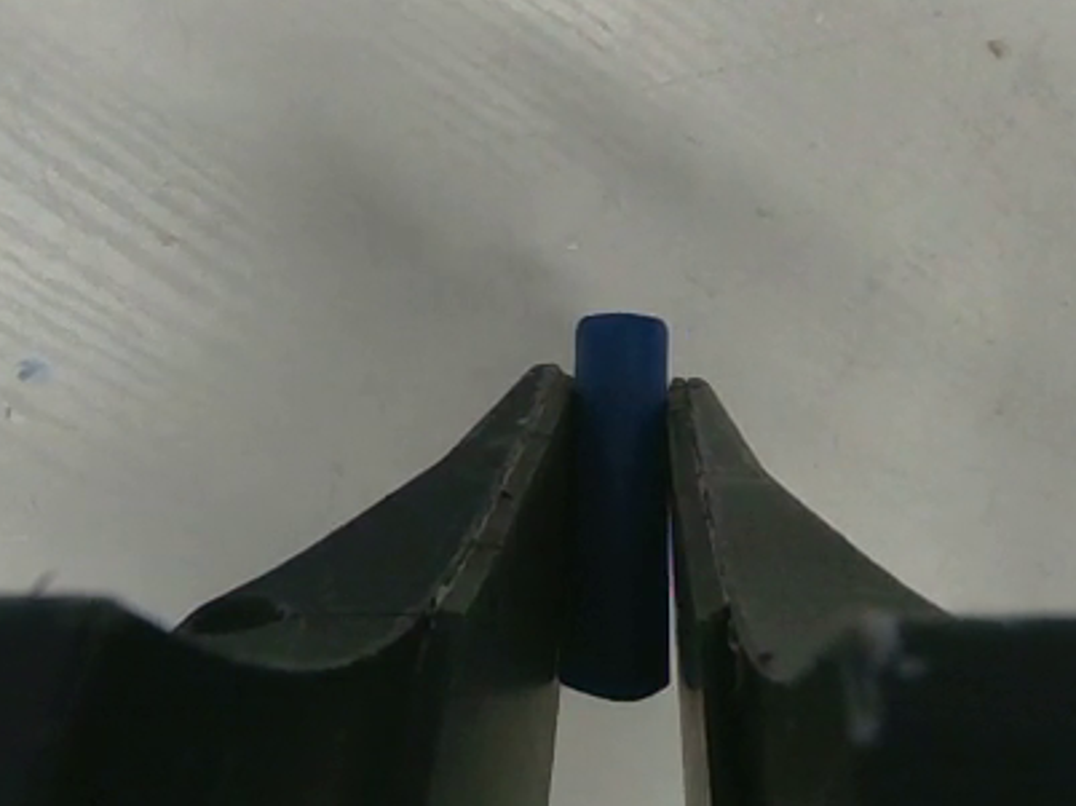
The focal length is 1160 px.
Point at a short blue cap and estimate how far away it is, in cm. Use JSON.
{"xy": [619, 510], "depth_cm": 12.7}
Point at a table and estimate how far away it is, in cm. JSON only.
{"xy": [199, 14], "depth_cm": 16.0}
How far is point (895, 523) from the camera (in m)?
0.20
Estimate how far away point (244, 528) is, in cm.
17.7
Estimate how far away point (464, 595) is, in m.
0.08
